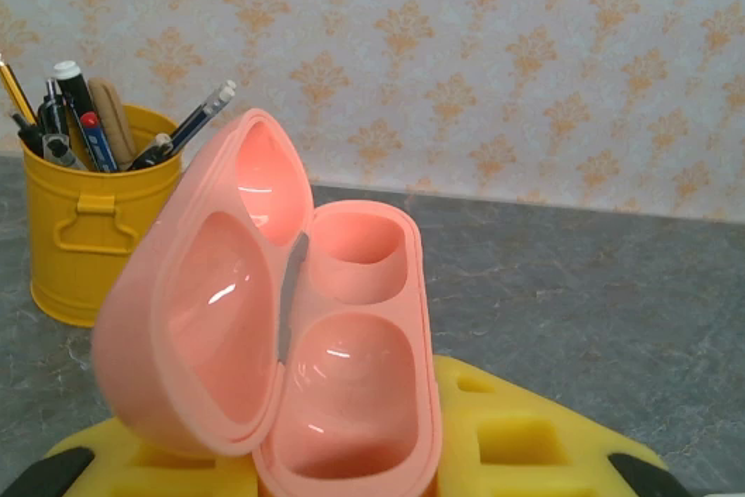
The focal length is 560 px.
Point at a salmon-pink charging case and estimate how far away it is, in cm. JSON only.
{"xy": [237, 347], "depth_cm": 6.7}
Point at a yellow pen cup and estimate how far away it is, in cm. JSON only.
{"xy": [89, 218], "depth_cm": 30.5}
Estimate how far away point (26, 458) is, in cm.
27.1
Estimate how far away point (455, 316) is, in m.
0.43
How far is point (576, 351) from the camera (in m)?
0.43
